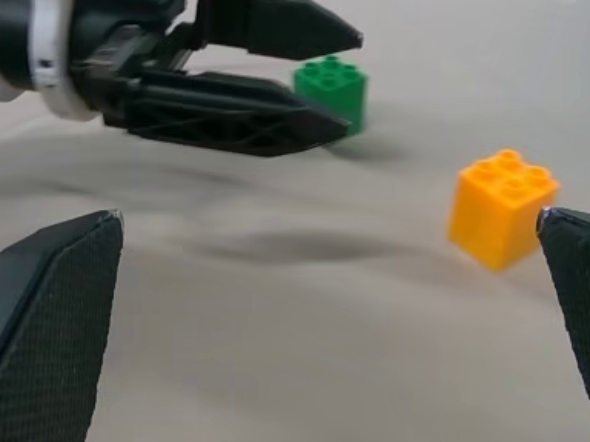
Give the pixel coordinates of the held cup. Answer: I'd need a view that shows the held cup, and this one doesn't.
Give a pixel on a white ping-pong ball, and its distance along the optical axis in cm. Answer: I can't answer that: there isn't a white ping-pong ball in the photo.
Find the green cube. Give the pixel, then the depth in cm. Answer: (332, 92), 32 centimeters
